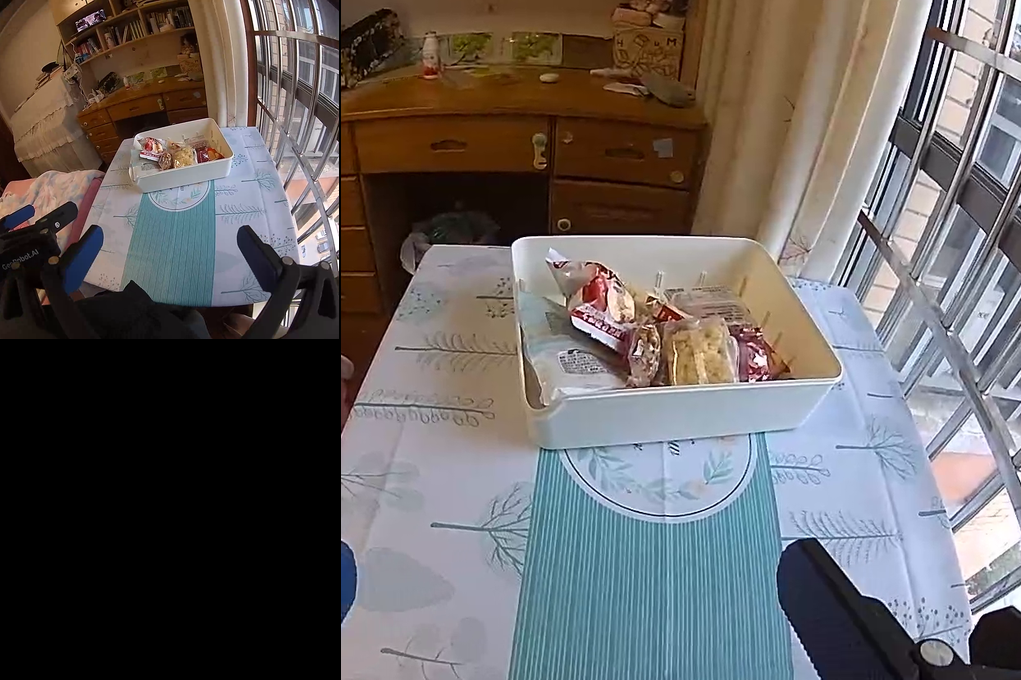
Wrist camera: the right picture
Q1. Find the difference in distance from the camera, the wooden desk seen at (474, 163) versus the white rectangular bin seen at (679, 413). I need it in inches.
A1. 24.5 inches

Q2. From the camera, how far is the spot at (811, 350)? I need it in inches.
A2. 21.5 inches

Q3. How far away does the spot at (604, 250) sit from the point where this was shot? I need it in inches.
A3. 23.5 inches

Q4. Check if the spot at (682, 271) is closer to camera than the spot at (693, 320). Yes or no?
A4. no

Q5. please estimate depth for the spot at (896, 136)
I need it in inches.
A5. 32.4 inches

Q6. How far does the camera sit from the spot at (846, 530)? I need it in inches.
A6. 18.3 inches

